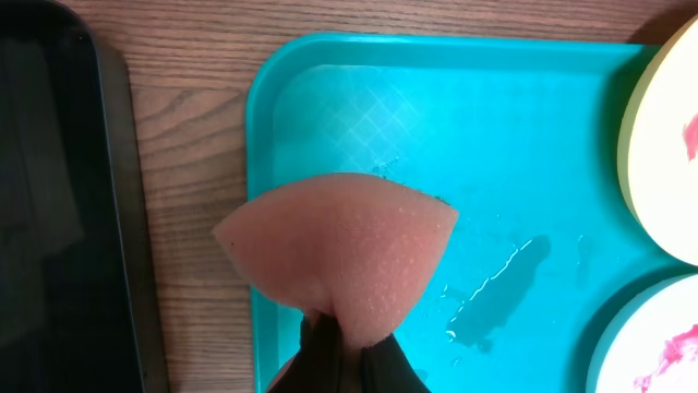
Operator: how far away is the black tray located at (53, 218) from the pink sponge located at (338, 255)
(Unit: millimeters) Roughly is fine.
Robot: 197 millimetres
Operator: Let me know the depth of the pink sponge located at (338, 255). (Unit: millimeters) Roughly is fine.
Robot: 81 millimetres
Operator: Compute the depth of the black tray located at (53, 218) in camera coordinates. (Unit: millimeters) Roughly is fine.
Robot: 194 millimetres
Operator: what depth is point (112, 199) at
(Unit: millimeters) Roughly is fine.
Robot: 192 millimetres
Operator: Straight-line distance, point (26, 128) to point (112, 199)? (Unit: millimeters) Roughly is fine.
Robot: 56 millimetres
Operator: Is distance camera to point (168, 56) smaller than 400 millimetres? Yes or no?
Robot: Yes
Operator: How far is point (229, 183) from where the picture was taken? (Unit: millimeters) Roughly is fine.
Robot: 224 millimetres
